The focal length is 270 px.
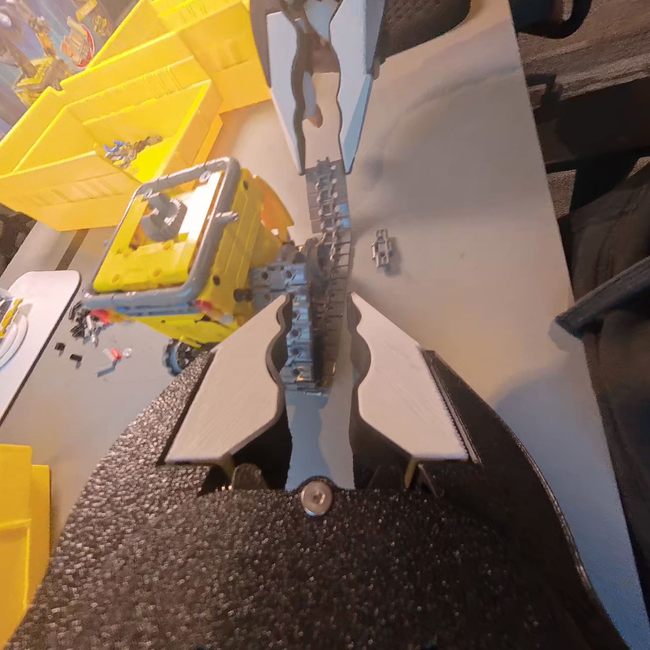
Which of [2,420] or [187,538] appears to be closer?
[187,538]

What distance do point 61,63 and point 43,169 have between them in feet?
1.05

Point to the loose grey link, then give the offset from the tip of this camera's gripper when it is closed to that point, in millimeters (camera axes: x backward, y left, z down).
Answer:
(383, 247), offset (-79, -50, -51)

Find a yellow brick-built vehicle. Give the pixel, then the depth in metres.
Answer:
[182, 246], 0.139 metres

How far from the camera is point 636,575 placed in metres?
0.12

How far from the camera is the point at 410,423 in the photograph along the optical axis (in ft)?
0.23

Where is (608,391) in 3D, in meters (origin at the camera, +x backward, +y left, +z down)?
(-0.134, -0.139, 0.033)

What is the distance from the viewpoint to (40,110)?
0.42 m

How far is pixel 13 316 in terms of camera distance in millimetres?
365

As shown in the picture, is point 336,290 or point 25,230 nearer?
point 336,290

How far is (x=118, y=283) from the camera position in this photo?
14.5 centimetres

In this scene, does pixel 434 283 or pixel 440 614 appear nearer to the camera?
pixel 440 614

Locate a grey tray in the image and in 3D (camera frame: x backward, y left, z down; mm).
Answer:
(35, 316), at (-365, 388, -11)

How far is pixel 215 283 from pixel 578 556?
0.718ft

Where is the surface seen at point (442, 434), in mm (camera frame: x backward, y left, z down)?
(-68, -29, 27)

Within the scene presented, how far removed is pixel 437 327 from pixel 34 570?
0.34 metres

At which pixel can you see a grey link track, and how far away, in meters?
(328,204), 0.245 meters

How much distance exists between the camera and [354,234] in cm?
25.4

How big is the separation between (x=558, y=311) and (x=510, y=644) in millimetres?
195

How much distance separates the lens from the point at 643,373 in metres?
0.12

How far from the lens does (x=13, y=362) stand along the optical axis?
338mm
